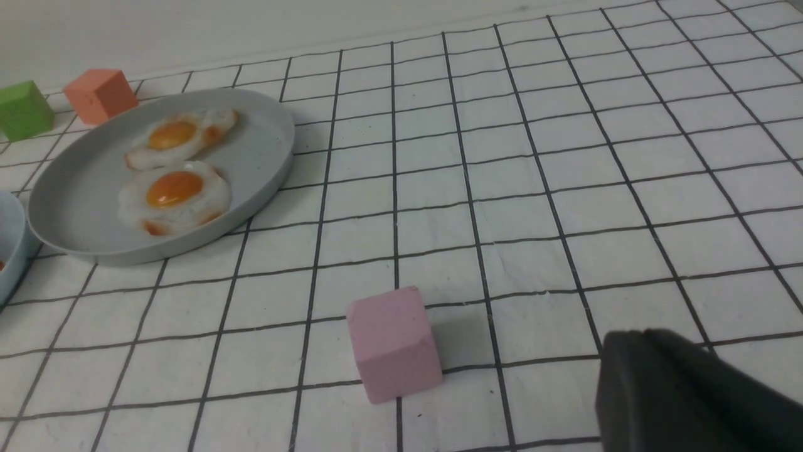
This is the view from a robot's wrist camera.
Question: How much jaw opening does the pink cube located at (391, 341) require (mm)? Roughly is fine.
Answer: 35 mm

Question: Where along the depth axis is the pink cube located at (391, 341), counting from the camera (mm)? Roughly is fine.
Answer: 243 mm

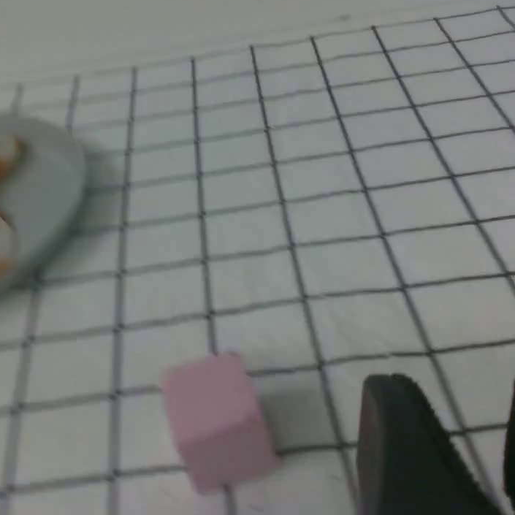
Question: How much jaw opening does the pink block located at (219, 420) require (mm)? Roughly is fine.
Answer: 35 mm

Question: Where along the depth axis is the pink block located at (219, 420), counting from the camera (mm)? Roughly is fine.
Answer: 243 mm

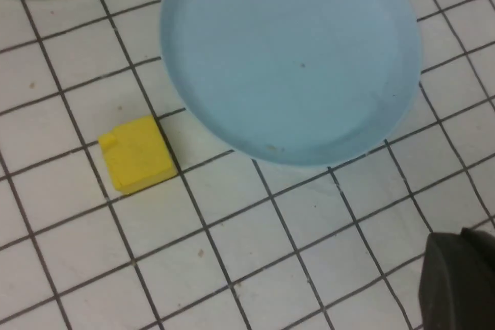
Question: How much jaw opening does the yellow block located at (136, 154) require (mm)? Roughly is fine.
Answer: 36 mm

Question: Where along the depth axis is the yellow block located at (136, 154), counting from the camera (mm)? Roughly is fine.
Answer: 275 mm

